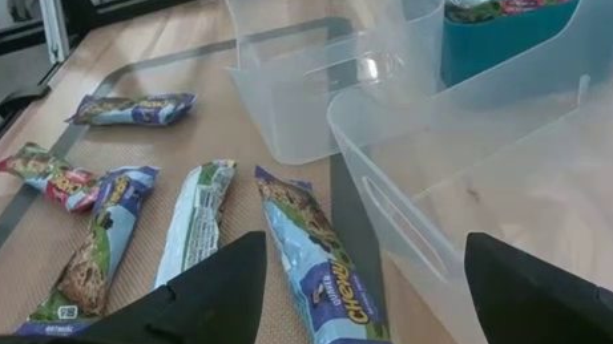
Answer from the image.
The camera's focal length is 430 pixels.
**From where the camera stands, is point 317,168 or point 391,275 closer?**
point 391,275

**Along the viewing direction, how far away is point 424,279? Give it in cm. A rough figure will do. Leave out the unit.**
20

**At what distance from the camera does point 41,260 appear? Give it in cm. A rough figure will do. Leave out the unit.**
30

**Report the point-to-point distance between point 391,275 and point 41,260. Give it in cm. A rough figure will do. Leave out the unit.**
23

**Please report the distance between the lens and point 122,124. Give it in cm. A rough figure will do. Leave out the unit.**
42

